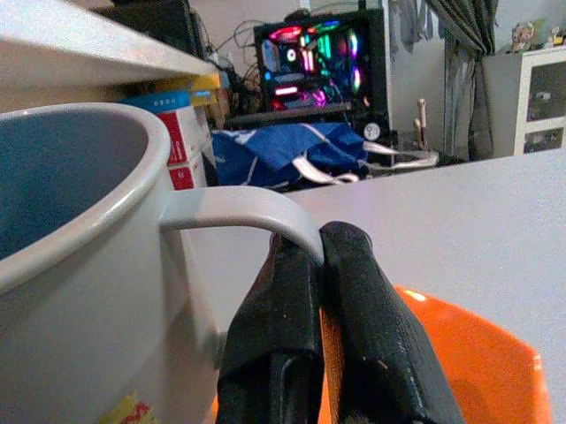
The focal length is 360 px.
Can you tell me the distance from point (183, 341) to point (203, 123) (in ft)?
2.917

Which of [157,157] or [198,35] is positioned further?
[198,35]

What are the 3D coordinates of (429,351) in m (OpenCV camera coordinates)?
(0.024, 0.024, 0.061)

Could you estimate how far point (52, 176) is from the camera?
0.393ft

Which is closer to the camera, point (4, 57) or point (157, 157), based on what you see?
point (157, 157)

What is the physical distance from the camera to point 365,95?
120.3cm

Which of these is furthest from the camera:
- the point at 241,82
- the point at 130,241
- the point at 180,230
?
the point at 241,82

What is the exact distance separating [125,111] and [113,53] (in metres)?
0.283

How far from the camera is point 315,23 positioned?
1.139 m

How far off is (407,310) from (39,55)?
0.296 m

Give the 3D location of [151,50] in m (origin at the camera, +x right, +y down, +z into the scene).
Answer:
(-0.171, -0.201, 0.448)

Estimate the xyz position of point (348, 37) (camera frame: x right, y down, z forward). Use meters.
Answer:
(0.195, -0.558, 1.154)

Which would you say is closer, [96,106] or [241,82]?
[96,106]

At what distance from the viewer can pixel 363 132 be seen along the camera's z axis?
1003mm

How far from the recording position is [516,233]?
453 mm

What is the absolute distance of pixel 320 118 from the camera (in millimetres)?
1019

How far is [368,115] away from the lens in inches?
39.51

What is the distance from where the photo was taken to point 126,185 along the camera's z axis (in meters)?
0.068

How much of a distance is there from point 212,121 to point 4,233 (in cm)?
100.7

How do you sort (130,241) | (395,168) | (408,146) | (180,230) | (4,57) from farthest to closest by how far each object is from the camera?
(408,146)
(395,168)
(4,57)
(180,230)
(130,241)

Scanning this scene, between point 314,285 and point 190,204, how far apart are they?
3.6 cm

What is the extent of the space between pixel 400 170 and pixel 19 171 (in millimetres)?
782

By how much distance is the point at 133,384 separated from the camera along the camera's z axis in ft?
0.268
